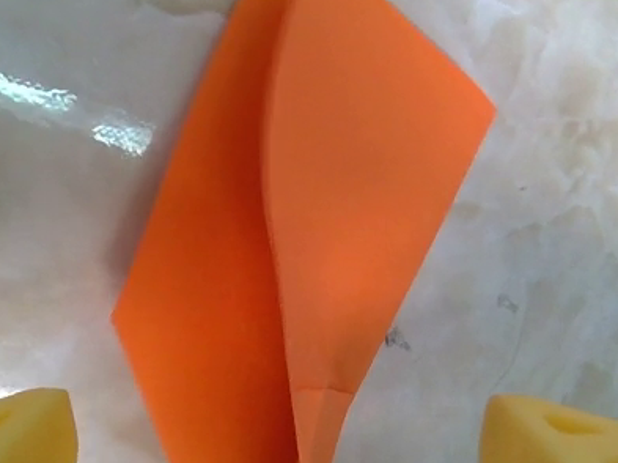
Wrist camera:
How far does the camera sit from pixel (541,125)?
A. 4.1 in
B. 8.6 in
B
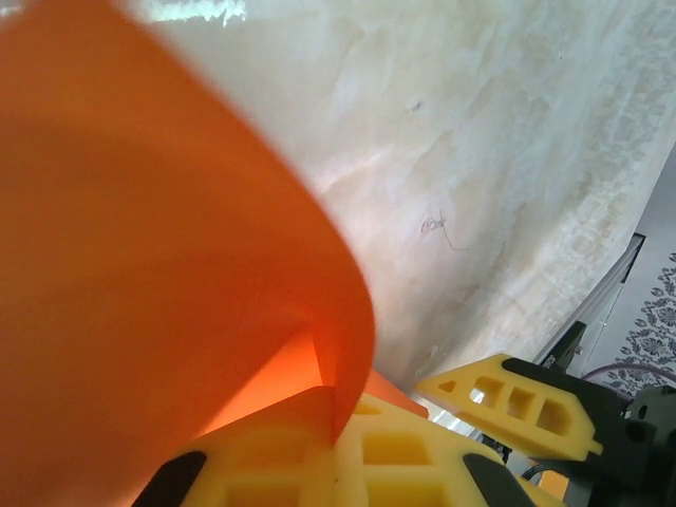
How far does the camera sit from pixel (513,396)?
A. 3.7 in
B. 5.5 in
B
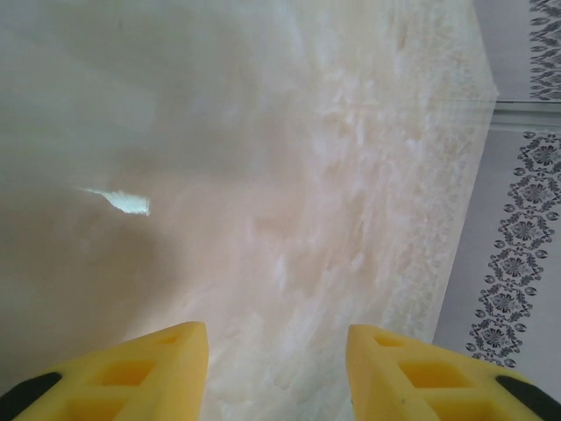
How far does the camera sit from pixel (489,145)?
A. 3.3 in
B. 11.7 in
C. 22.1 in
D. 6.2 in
C
